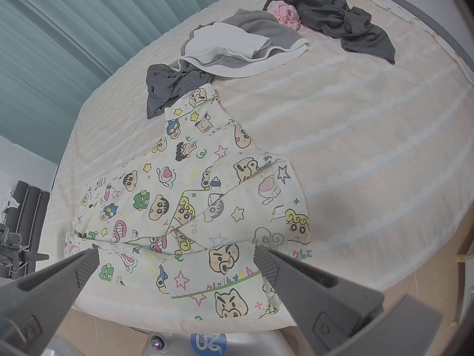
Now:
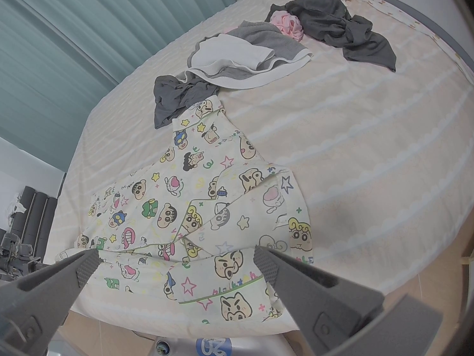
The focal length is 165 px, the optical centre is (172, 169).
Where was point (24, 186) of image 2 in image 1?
[17, 181]
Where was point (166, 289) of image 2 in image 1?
[158, 282]
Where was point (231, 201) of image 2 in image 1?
[225, 192]
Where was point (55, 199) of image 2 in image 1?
[48, 193]
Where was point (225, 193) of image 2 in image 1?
[219, 183]
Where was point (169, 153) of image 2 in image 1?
[161, 143]
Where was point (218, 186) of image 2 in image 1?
[212, 177]
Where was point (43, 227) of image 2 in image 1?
[37, 221]
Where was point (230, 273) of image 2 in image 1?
[225, 267]
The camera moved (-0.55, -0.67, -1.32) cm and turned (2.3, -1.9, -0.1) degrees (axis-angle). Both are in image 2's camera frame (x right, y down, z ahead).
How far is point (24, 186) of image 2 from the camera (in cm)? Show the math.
Match in image 1: (17, 181)
Lens distortion: too large to triangulate
Depth ≈ 170.4 cm
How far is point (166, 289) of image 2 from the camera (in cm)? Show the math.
Match in image 1: (158, 282)
Lens distortion: too large to triangulate
Depth ≈ 24.6 cm
